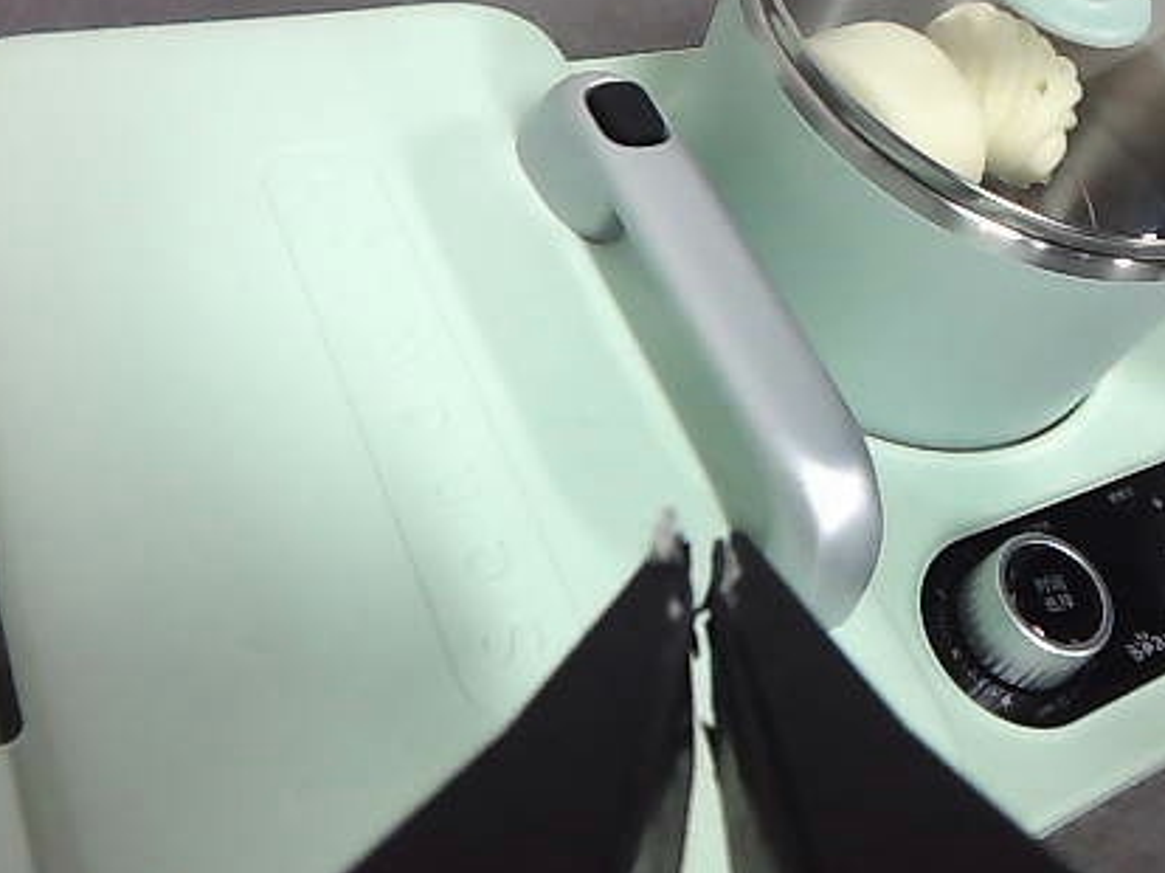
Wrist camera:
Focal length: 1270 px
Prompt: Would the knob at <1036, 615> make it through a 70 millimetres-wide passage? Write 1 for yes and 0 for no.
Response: 1

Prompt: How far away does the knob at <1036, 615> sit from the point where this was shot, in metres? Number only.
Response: 0.312

